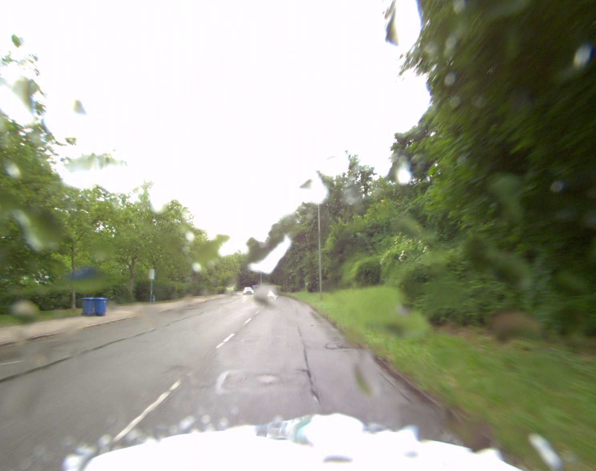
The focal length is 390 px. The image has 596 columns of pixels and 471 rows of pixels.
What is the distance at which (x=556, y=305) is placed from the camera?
617cm

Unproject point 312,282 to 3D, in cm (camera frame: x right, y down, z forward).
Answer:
(180, 605, 4890)

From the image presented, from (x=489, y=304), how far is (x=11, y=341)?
14.1m

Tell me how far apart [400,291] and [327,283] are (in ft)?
116

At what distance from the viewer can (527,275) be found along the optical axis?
7323mm

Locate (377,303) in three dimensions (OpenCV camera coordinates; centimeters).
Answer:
(357, 307, 1734)

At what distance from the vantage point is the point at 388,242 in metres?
39.2

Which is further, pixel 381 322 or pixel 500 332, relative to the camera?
pixel 381 322

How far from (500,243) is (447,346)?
4094 millimetres

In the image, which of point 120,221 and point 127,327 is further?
point 120,221

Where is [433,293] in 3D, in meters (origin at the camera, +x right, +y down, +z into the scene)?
(3.65, 1.58, 10.58)

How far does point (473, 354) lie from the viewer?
5585 mm

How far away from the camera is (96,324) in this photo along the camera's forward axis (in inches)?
693

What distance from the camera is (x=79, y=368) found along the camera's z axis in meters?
7.32

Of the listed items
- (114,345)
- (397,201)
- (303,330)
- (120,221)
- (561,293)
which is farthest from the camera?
(397,201)

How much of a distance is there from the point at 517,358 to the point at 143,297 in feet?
127

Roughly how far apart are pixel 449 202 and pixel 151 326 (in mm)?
12583

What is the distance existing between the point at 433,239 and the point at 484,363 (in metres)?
21.9

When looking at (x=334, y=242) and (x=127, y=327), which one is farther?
(x=334, y=242)

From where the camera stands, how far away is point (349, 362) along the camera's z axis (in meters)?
7.35

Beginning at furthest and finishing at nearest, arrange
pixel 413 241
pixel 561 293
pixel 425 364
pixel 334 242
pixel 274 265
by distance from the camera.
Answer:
pixel 274 265, pixel 334 242, pixel 413 241, pixel 561 293, pixel 425 364

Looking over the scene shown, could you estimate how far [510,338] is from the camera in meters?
7.39

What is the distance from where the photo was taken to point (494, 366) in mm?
4968
